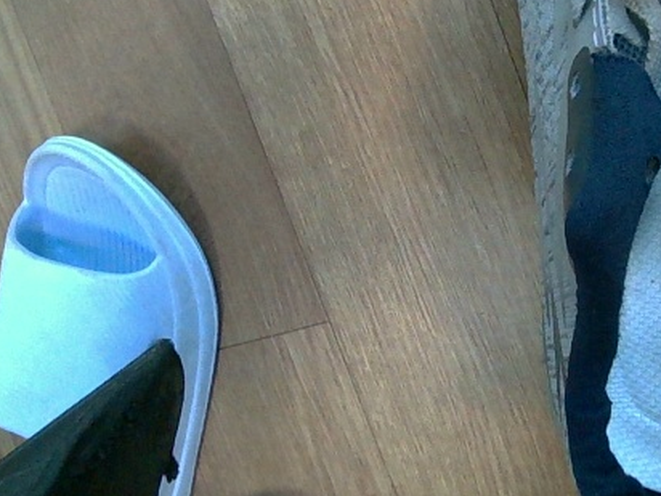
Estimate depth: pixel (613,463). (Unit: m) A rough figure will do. 0.13 m.
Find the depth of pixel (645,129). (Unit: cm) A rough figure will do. 10 cm.
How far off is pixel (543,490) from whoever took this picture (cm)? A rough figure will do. 24 cm.
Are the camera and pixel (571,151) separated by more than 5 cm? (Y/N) Y.
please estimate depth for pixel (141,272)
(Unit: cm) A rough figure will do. 28 cm.
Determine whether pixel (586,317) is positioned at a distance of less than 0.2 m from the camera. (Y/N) Y.
